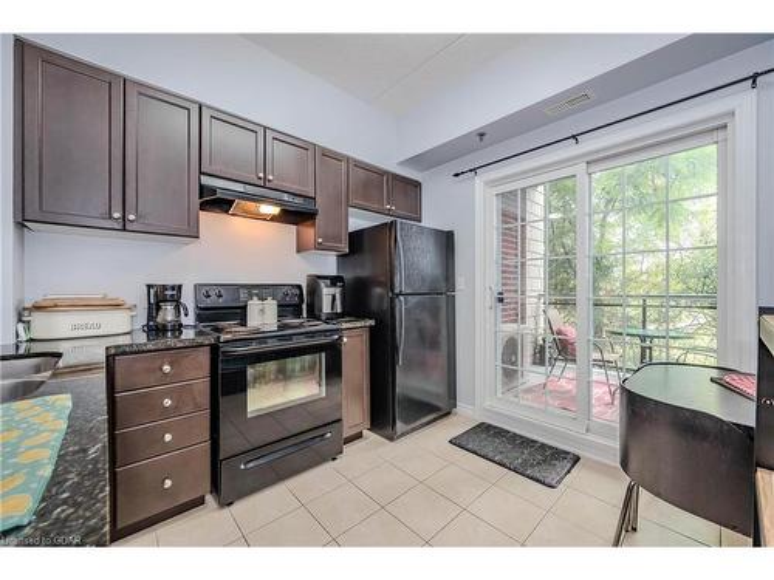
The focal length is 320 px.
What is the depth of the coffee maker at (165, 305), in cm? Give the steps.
Opposite edges: (165, 283), (165, 333)
True span ≈ 30.2 cm
Apparent span = 333 − 283 = 50 px
Depth = focal length × true span / apparent span = 320 × 30.2 / 50 = 193.3 cm
